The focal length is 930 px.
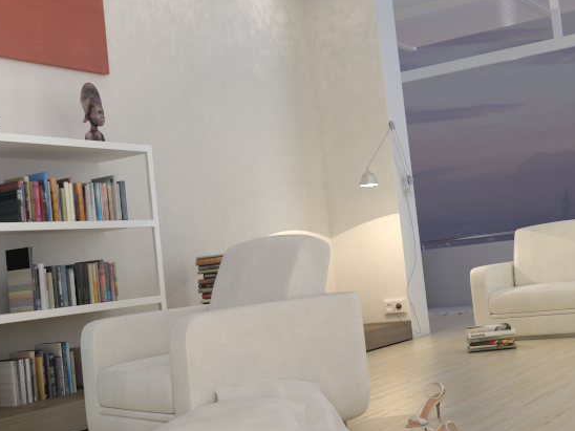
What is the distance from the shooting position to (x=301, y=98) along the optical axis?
825 cm

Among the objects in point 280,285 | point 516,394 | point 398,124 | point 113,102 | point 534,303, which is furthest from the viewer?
point 398,124

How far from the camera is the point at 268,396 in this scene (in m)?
3.51

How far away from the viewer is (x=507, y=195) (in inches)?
580

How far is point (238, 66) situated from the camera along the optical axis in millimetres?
7497

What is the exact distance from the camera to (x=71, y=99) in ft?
19.5

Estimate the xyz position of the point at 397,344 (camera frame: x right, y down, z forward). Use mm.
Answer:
(902, 1059, 7624)

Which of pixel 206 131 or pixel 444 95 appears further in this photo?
pixel 444 95

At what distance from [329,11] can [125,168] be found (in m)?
2.98

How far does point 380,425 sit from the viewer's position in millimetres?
3971

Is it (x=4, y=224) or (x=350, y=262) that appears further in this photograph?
(x=350, y=262)

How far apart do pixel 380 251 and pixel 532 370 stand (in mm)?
3075

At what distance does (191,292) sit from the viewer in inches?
263

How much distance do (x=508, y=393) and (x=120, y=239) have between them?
9.33 feet

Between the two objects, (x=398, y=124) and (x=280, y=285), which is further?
(x=398, y=124)

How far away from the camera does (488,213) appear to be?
48.1 ft

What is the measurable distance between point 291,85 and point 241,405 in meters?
5.12

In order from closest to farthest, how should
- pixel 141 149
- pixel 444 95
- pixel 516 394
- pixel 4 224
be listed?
1. pixel 516 394
2. pixel 4 224
3. pixel 141 149
4. pixel 444 95

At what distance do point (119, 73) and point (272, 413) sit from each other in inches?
142

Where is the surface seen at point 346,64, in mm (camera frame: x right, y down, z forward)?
(530, -1349, 8265)

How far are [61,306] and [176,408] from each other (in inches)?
74.1

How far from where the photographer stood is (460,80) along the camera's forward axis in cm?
1477

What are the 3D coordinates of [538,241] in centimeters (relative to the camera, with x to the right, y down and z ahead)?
(201, 21, 737)
